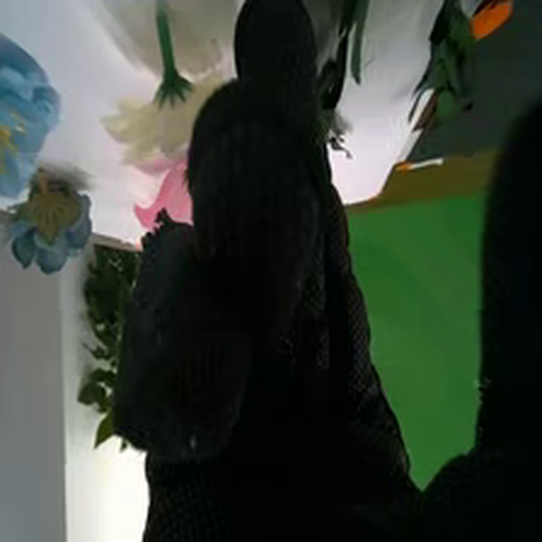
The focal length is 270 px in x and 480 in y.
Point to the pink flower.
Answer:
(168,197)

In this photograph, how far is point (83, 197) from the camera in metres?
0.17

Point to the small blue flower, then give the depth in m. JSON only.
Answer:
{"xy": [52, 226], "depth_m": 0.162}

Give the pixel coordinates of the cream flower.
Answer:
(160, 124)

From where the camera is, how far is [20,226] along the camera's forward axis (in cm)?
15.5

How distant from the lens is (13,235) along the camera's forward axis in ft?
0.51
